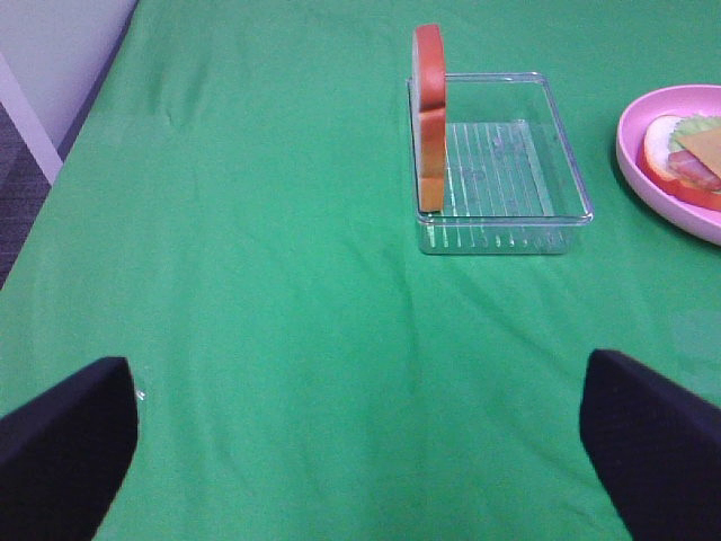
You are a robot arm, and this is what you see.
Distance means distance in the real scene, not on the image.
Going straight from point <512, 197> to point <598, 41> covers 11.8 in.
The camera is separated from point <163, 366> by 15.6 in.
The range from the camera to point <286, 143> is 21.8 in.
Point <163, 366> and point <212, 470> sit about 3.4 in from each other.
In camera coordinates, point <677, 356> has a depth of 15.7 in.
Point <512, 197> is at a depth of 19.8 in.
